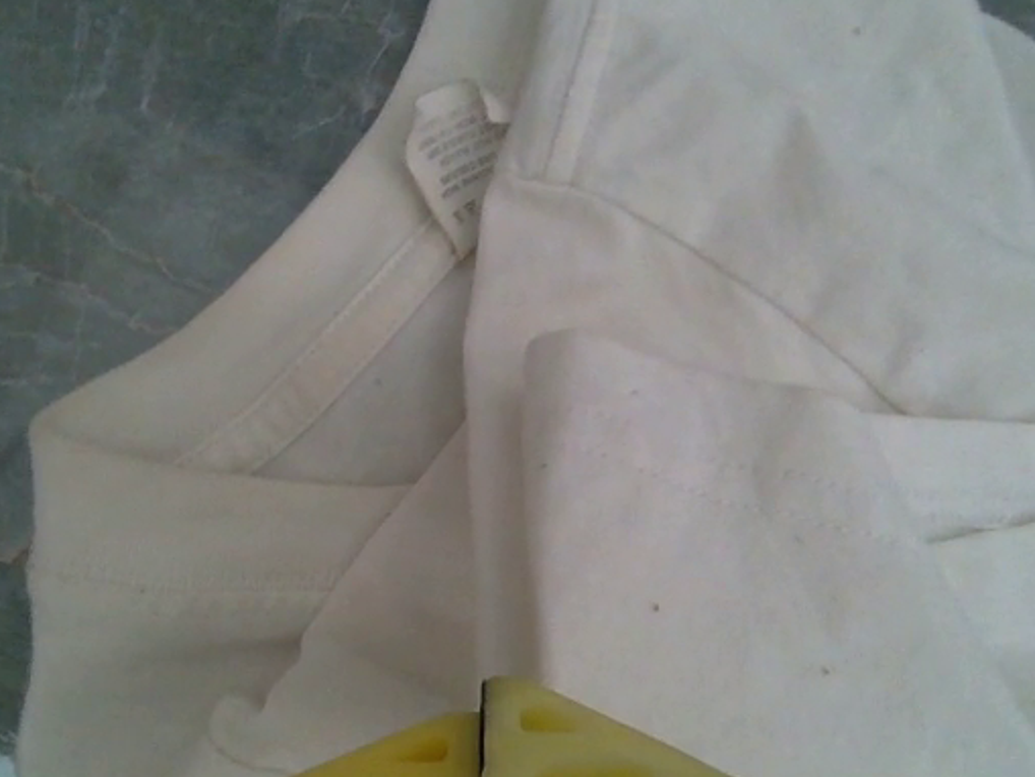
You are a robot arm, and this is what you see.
[request] Can you estimate how wide the small white label at (x=462, y=121) actually is?
[reply] 1.7 cm
[request] What is the length of the small white label at (x=462, y=121) at its widest or tallest, whichever is longer?
[reply] 2.8 cm
[request] need distance the small white label at (x=462, y=121) to the cream t-shirt at (x=777, y=491)
[reply] 9.6 cm
